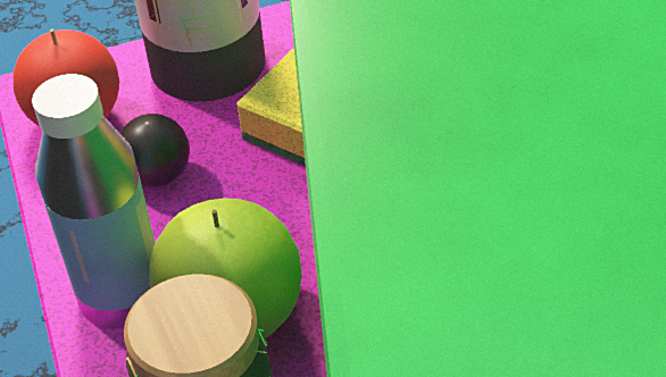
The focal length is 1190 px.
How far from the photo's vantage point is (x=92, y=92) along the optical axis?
54.3 cm

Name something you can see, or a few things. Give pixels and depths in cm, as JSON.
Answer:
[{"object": "ball", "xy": [157, 148], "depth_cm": 67.0}, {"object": "jar", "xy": [201, 374], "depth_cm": 47.2}, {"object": "bottle", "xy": [92, 200], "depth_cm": 55.9}]

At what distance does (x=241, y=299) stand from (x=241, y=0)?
0.27 m

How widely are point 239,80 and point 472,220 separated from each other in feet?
1.63

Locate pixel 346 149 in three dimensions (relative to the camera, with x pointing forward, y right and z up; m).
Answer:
(0.287, 0.003, 0.009)

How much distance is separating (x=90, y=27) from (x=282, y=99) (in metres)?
1.32

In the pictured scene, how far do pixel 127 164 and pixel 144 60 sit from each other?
230 mm

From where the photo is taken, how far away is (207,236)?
0.57 meters

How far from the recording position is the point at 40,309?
153.3 cm

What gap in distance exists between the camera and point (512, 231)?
0.27 meters

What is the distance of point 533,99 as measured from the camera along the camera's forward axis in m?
0.30

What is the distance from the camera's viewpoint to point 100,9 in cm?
198.2

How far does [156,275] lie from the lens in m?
0.58

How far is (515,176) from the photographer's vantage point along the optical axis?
27.7 centimetres

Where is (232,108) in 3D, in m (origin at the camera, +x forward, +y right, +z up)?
(0.746, -0.063, 0.050)
